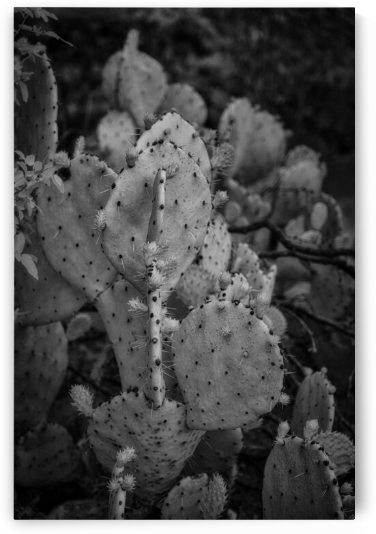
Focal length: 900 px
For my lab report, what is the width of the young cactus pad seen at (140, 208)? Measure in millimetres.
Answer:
Best guess: 160 mm.
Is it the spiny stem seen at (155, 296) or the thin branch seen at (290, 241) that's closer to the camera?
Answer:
The nearer one is the spiny stem.
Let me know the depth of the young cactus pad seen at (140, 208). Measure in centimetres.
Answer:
The young cactus pad seen at (140, 208) sits about 142.6 cm away.
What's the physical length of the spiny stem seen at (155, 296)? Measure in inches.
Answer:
That's around 14.2 in.
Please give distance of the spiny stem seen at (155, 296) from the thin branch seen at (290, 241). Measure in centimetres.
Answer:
Around 57.1 cm.
